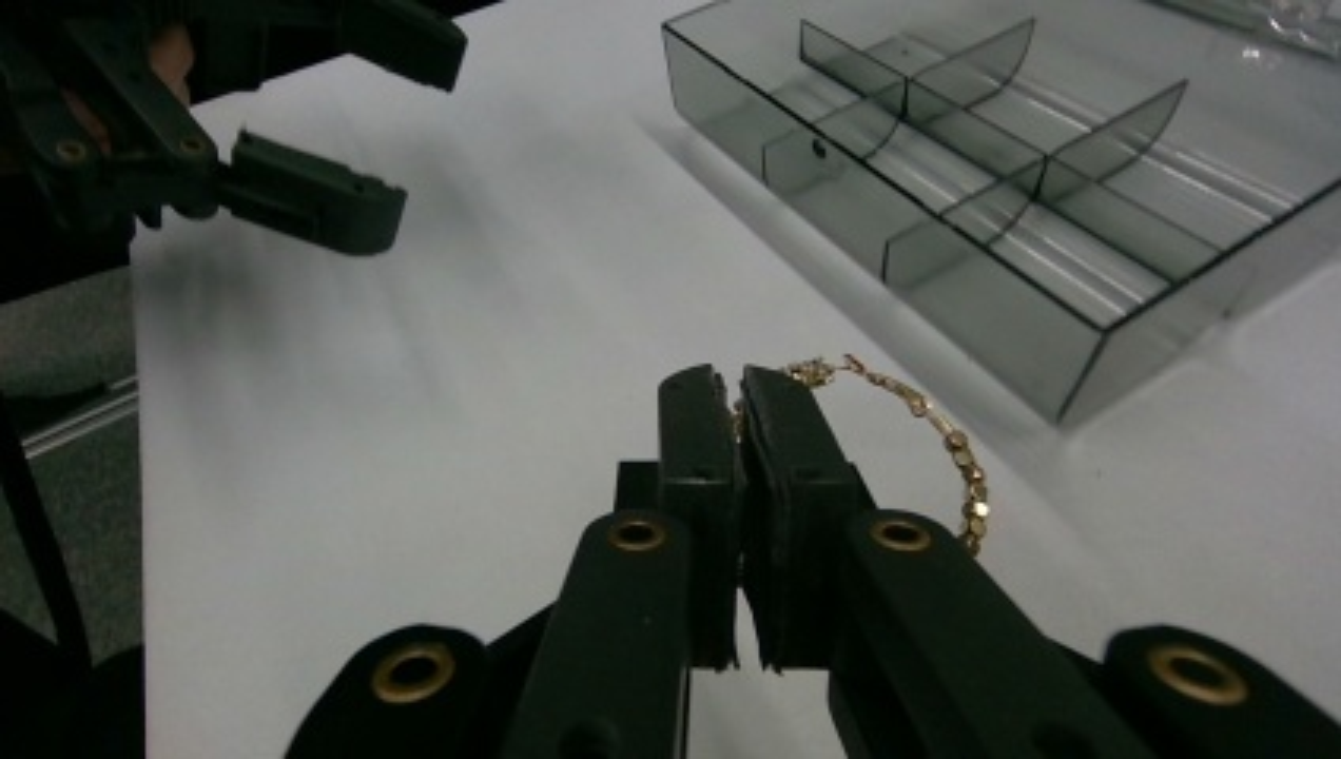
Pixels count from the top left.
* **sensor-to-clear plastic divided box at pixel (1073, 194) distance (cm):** 21.5
